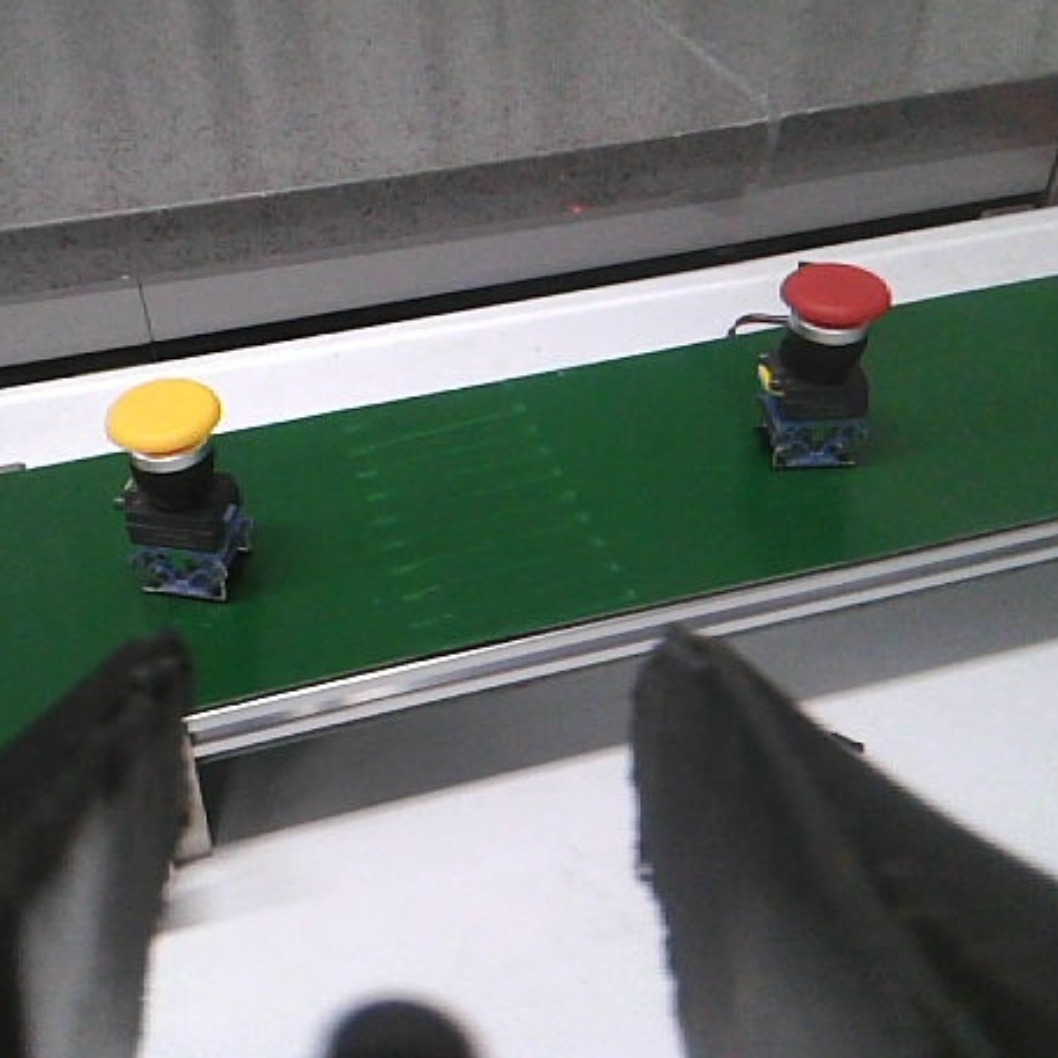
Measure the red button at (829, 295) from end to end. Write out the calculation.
Physical size ≈ 3.7 cm
Opposite edges: (783, 295), (889, 295)
Apparent size = 889 - 783 = 106 px
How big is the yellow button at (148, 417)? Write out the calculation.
Physical size ≈ 3.7 cm
Opposite edges: (107, 417), (219, 417)
Apparent size = 219 - 107 = 112 px
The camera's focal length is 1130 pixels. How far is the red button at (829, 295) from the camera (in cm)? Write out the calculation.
Distance from the camera = focal length * physical size / apparent size = 1130 * 3.7 / 106 = 39.4 cm
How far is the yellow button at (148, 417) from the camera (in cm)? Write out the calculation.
Distance from the camera = focal length * physical size / apparent size = 1130 * 3.7 / 112 = 37.3 cm
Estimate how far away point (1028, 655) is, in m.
0.462
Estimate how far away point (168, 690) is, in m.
0.106
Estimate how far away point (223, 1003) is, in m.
0.366
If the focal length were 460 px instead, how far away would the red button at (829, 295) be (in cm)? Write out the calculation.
Distance from the camera = focal length * physical size / apparent size = 460 * 3.7 / 106 = 16.1 cm
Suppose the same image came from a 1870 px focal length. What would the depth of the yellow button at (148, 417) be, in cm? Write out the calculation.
Distance from the camera = focal length * physical size / apparent size = 1870 * 3.7 / 112 = 61.8 cm
